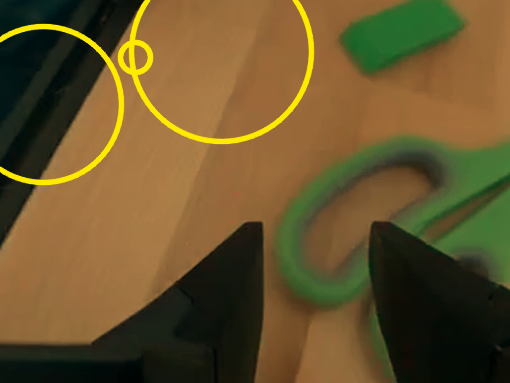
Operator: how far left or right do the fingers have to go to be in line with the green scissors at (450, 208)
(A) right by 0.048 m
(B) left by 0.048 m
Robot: (A) right by 0.048 m
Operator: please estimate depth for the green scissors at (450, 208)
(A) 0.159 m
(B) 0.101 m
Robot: (A) 0.159 m
